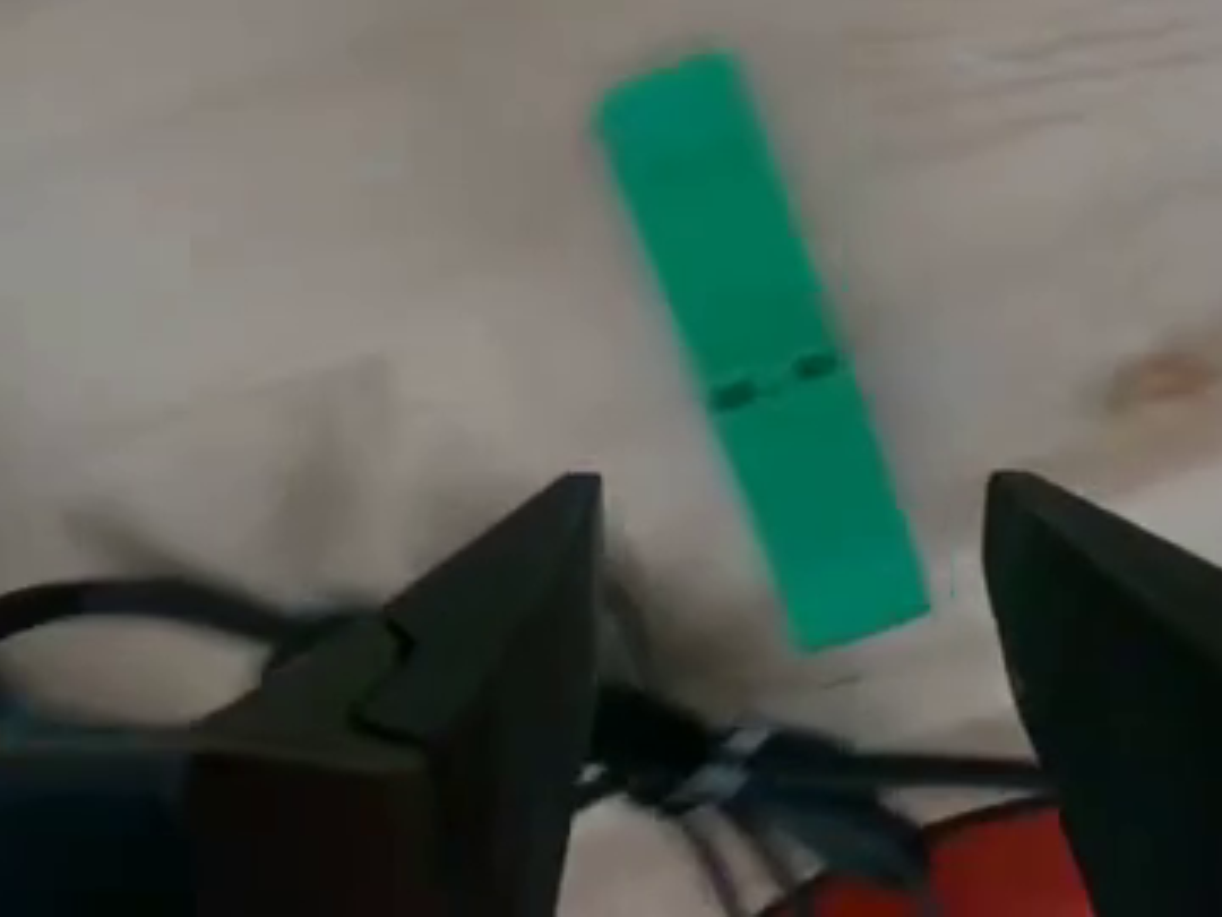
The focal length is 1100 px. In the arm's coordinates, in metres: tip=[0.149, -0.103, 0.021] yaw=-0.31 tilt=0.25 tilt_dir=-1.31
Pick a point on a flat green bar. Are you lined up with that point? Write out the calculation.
Flat green bar: at (758, 348)
Spot straight below the gripper: (742, 361)
Offset right in the picture ≈ 0.002 m
Offset up in the picture ≈ 0.002 m
Picture right, in the arm's axes = (cos(yaw), sin(yaw)) = (cos(-0.31), sin(-0.31)) = (0.952, -0.305)
Picture up, in the arm's axes = (-sin(yaw), cos(yaw)) = (0.305, 0.952)
Move = offset right · picture right + offset up · picture up = 0.002 · (0.952, -0.305) + 0.002 · (0.305, 0.952) = (0.003, 0.001) m
New position = tip + move = (0.149, -0.103) + (0.003, 0.001) = (0.152, -0.102) m
Length of the move = √(0.003² + 0.001²) = 0.003 m
Lined up (within 0.02 m)? 0.003 < 0.02, so yes
